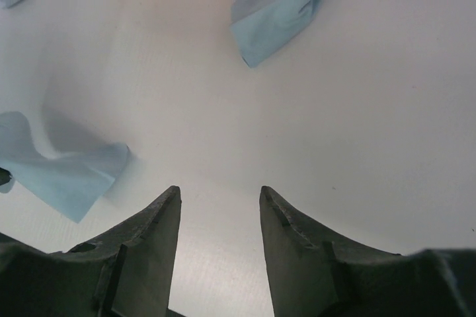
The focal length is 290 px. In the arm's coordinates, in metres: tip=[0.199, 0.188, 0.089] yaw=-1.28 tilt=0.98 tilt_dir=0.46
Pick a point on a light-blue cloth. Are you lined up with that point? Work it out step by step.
Light-blue cloth: pixel (69, 179)
Going straight down, the gripper lands at: (246, 186)
Error right in the image ≈ -0.131 m
Error up in the image ≈ 0.007 m
Image right, in the arm's axes = (cos(yaw), sin(yaw)) = (cos(-1.28), sin(-1.28)) = (0.287, -0.958)
Image up, in the arm's axes = (-sin(yaw), cos(yaw)) = (0.958, 0.287)
Move = error right × image right + error up × image up = -0.131 × (0.287, -0.958) + 0.007 × (0.958, 0.287) = (-0.031, 0.128) m
Target = tip + move = (0.199, 0.188) + (-0.031, 0.128) = (0.168, 0.316) m
Length of the move = √((-0.031)² + 0.128²) = 0.132 m
Lined up (within 0.02 m)? 0.132 ≥ 0.02, so no
